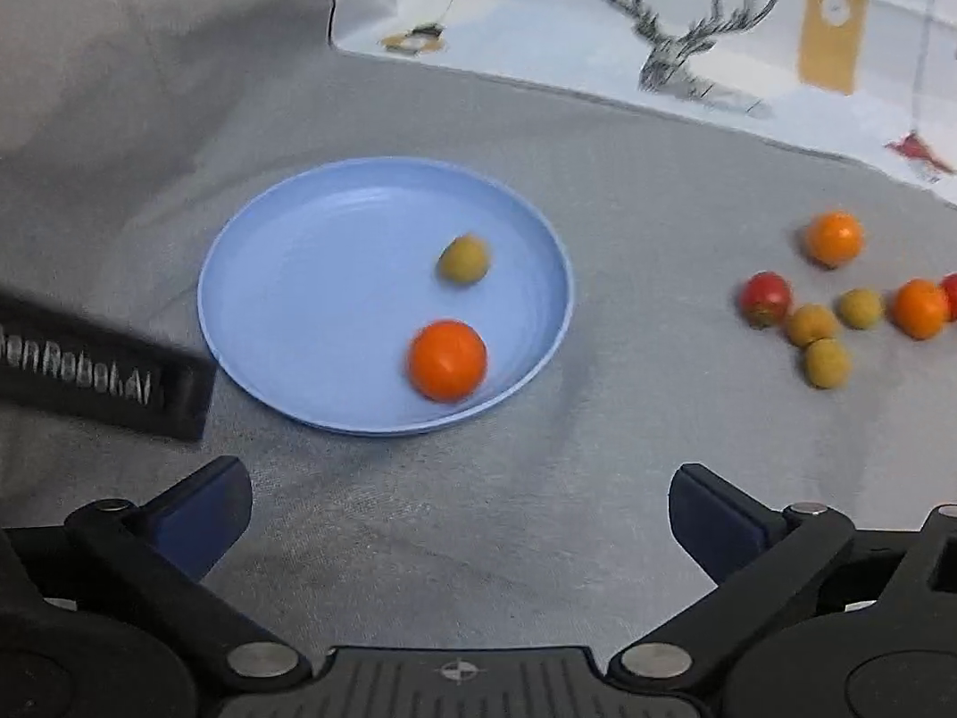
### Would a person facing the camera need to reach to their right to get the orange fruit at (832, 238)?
no

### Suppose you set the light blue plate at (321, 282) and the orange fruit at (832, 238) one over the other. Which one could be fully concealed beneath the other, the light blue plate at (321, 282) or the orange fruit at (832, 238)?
the orange fruit

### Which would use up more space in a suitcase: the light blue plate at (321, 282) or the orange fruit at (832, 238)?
the light blue plate

